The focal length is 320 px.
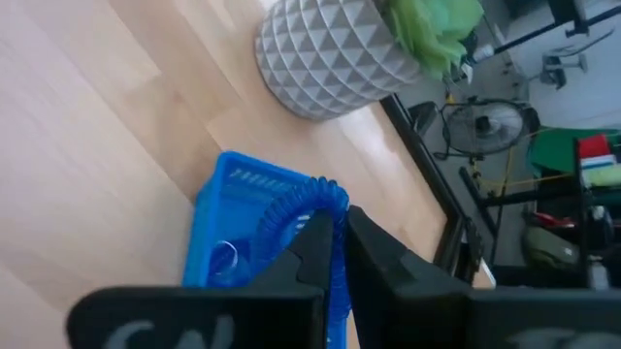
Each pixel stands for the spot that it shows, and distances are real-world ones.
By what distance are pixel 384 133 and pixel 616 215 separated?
231.5 centimetres

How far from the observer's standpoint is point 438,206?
477mm

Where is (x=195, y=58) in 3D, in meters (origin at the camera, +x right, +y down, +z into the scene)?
(-0.094, -0.096, 0.257)

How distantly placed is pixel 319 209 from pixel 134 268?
0.509ft

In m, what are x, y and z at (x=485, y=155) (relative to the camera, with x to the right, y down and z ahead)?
(1.259, -0.144, 2.229)

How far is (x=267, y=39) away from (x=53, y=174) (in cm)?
19.4

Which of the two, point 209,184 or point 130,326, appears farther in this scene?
point 209,184

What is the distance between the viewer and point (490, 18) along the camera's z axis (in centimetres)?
326.4

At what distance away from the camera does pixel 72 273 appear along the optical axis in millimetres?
175

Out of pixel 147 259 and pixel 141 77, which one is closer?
pixel 147 259

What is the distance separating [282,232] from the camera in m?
0.108

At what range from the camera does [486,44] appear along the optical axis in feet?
9.945

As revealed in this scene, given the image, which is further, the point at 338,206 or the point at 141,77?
the point at 141,77

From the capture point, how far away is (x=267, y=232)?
0.359 feet

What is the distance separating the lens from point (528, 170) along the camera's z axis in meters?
3.543

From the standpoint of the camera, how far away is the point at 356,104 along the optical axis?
0.288 m

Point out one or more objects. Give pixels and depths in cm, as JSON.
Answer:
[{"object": "blue tray", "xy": [232, 242], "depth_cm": 23.1}]
